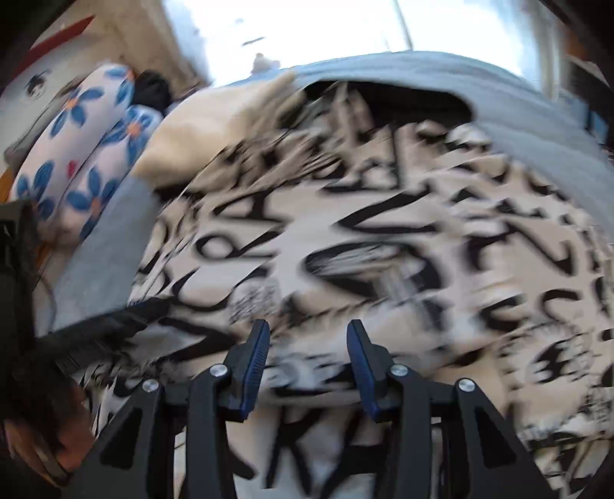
the surface at column 393, row 238 camera distance (millimetres):
182
farther item, the surface at column 291, row 235 vs the surface at column 287, row 397:
surface at column 291, row 235
the surface at column 392, row 384 camera depth (millimetres):
71
the surface at column 387, row 305 vs the surface at column 196, row 108 closest:
surface at column 387, row 305
